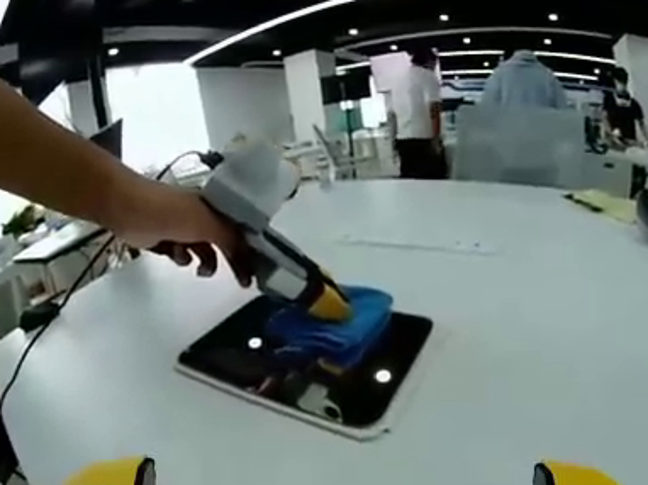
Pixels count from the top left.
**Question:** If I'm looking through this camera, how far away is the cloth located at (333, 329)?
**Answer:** about 32.5 centimetres

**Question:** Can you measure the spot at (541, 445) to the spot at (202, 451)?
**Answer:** about 24.4 centimetres

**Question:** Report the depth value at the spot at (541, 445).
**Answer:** about 17.7 centimetres

